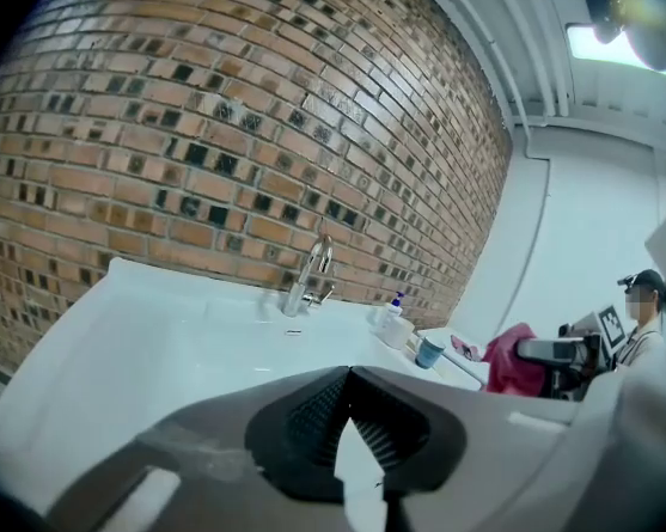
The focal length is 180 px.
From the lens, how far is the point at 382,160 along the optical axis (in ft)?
1.806

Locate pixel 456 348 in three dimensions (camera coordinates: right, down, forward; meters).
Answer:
(0.639, 0.428, 0.769)

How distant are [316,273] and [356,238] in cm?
18.3

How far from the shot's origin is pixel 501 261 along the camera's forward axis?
3.428ft

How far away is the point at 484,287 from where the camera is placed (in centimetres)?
111.0

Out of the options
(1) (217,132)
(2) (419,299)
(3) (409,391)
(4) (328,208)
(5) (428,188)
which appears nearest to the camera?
(3) (409,391)

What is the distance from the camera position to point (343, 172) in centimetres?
51.1

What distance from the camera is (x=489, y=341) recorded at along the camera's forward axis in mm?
971

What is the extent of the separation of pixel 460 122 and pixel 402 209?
2.030 ft

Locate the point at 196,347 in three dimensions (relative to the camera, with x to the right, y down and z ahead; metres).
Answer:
(-0.298, 0.173, 0.321)

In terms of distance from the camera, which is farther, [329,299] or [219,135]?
[329,299]

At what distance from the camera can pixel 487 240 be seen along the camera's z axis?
1164 mm

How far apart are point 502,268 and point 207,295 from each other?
67.09 inches

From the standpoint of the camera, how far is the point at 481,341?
40.13 inches

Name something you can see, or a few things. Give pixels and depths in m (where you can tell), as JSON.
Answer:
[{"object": "faucet", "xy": [297, 294], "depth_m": 0.497}, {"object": "cloth", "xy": [508, 361]}]

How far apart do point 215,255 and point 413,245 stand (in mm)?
748

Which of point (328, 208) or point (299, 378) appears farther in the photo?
point (328, 208)

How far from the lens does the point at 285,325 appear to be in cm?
47.9
